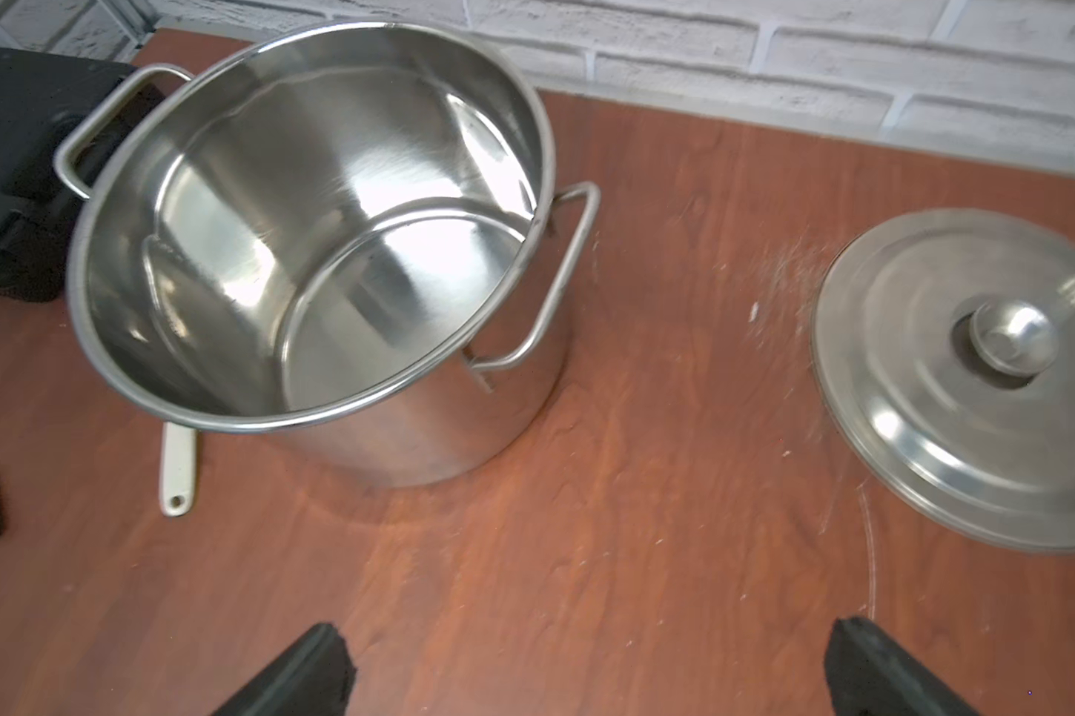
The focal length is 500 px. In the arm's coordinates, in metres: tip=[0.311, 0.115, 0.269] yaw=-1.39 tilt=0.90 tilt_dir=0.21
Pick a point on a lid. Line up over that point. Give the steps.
Lid: at (999, 367)
Spot straight below the gripper: (610, 627)
Gap right in the image: about 0.279 m
Gap up in the image: about 0.157 m
Image right, in the arm's axes = (cos(yaw), sin(yaw)) = (cos(-1.39), sin(-1.39)) = (0.180, -0.984)
Image up, in the arm's axes = (-sin(yaw), cos(yaw)) = (0.984, 0.180)
Move = gap right * image right + gap up * image up = 0.279 * (0.180, -0.984) + 0.157 * (0.984, 0.180) = (0.205, -0.246) m
Target = tip + move = (0.311, 0.115) + (0.205, -0.246) = (0.516, -0.131) m
Length of the move = sqrt(0.205^2 + (-0.246)^2) = 0.320 m
Lined up before moving (within 0.02 m)? 0.320 >= 0.02, so no
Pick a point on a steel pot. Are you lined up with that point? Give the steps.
Steel pot: at (317, 277)
Spot straight below the gripper: (610, 627)
Gap right in the image: about -0.253 m
Gap up in the image: about 0.257 m
Image right, in the arm's axes = (cos(yaw), sin(yaw)) = (cos(-1.39), sin(-1.39)) = (0.180, -0.984)
Image up, in the arm's axes = (-sin(yaw), cos(yaw)) = (0.984, 0.180)
Move = gap right * image right + gap up * image up = -0.253 * (0.180, -0.984) + 0.257 * (0.984, 0.180) = (0.207, 0.295) m
Target = tip + move = (0.311, 0.115) + (0.207, 0.295) = (0.518, 0.410) m
Length of the move = sqrt(0.207^2 + 0.295^2) = 0.360 m
Lined up (within 0.02 m)? 0.360 >= 0.02, so no
